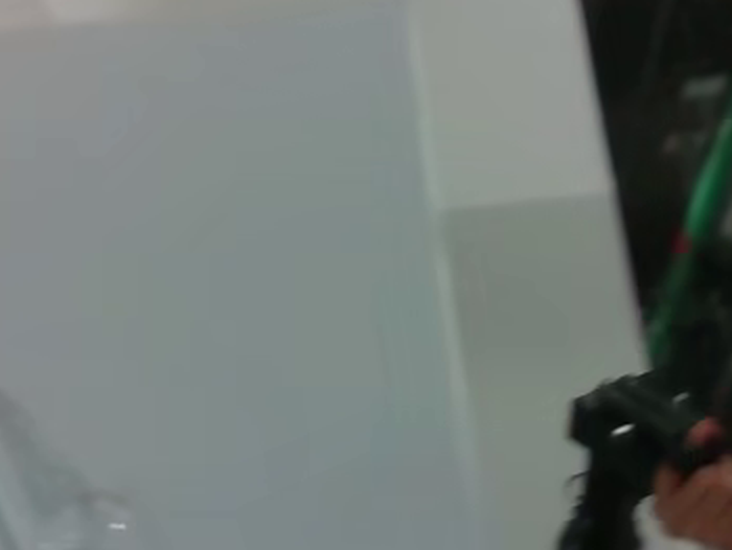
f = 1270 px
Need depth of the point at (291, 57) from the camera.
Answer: roughly 102.1 centimeters
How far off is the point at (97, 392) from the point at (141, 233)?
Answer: roughly 13.0 centimeters
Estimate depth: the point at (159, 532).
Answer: roughly 84.3 centimeters
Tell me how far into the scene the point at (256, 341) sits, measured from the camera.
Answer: roughly 90.5 centimeters
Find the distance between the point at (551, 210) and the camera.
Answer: roughly 223.2 centimeters
